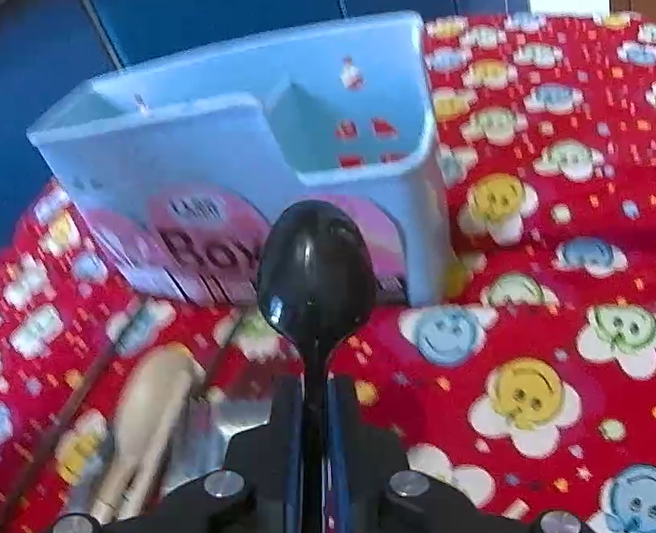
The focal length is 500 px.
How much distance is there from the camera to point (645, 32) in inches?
13.00

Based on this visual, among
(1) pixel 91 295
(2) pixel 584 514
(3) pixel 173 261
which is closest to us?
(2) pixel 584 514

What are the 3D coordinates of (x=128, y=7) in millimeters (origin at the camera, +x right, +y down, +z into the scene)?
(-317, -417, 665)

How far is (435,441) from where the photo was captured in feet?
0.543

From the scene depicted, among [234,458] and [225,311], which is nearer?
[234,458]

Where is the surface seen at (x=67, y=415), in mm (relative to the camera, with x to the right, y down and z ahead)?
(-135, 78, 222)

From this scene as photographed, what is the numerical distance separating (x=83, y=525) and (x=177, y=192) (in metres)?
0.154

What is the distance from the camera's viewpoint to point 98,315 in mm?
268

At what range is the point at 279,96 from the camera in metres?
0.209

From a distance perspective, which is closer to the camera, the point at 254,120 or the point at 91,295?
the point at 254,120

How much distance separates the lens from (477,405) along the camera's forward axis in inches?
6.64

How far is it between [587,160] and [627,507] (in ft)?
0.597

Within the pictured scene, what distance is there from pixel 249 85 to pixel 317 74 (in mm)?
36

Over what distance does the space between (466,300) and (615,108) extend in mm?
172

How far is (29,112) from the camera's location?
0.637 m

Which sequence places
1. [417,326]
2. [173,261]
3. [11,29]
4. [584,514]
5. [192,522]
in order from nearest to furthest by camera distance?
1. [192,522]
2. [584,514]
3. [417,326]
4. [173,261]
5. [11,29]

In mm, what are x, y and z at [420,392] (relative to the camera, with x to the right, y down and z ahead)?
(35, 48, 181)

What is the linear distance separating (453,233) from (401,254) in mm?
65

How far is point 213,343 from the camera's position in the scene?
0.750 ft

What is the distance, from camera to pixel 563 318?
0.181m

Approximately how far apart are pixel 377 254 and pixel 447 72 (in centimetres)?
21.8

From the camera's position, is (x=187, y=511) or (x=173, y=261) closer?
(x=187, y=511)

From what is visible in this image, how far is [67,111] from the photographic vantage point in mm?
236
